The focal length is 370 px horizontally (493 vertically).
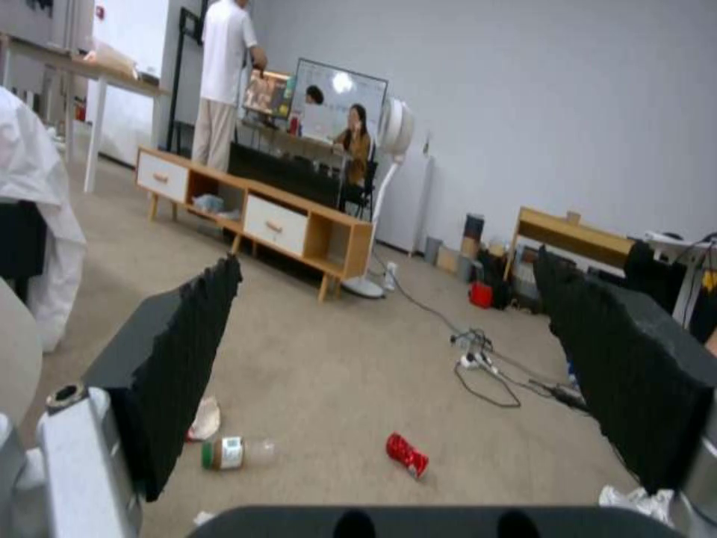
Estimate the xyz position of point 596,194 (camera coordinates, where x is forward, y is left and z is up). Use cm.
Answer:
(446.5, -295.4, 68.5)

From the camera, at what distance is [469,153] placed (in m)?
4.876

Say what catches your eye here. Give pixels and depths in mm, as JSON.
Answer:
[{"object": "bottle", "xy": [231, 452], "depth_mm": 869}]

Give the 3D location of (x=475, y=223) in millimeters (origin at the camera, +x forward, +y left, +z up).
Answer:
(4268, -1383, 395)

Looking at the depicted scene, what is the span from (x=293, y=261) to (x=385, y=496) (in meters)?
1.939

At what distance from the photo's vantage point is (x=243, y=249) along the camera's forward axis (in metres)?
2.652

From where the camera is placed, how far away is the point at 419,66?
5.005 m

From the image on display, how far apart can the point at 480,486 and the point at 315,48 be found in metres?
5.346

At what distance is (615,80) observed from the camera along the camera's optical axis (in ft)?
14.249

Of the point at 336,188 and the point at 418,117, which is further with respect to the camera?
the point at 418,117

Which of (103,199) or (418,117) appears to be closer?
(103,199)

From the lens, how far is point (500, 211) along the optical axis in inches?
189.05

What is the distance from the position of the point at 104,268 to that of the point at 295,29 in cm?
470.4

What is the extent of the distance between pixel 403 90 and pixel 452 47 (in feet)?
2.463

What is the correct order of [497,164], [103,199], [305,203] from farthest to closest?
[497,164] → [103,199] → [305,203]

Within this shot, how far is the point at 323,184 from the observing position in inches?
97.46

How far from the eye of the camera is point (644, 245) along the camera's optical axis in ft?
7.249

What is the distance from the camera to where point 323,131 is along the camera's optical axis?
3619mm
